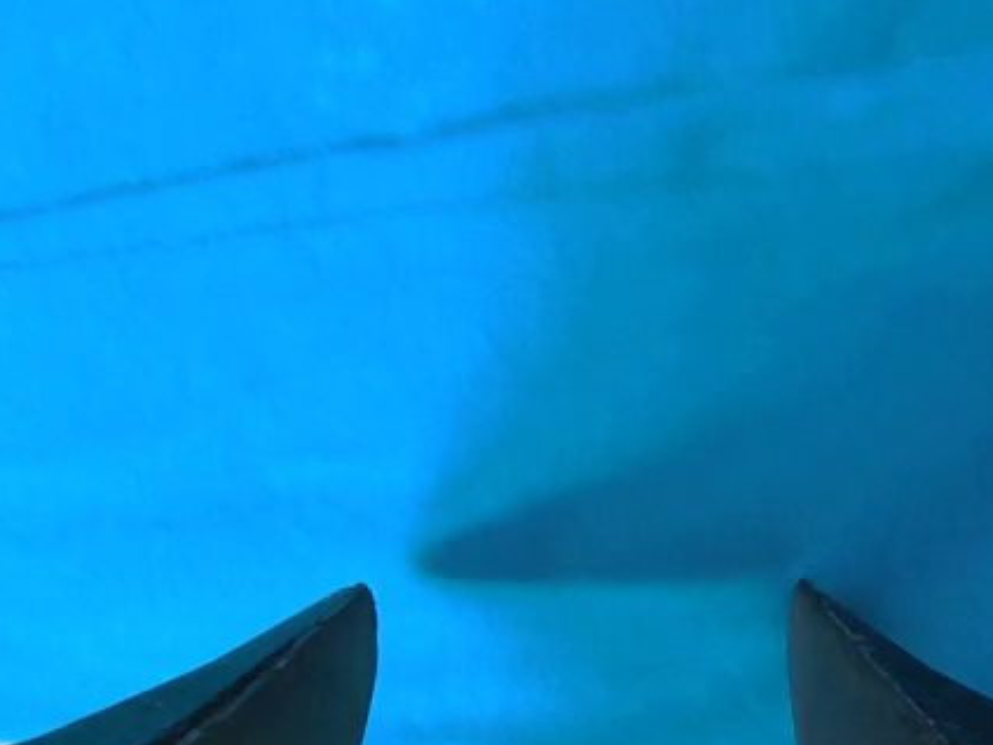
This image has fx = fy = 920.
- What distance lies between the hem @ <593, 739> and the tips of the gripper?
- About 3.8 cm straight-line.
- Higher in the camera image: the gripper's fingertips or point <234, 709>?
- The gripper's fingertips are higher in the camera image.
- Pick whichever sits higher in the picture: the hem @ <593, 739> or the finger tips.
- In the picture, the finger tips appear higher than the hem @ <593, 739>.
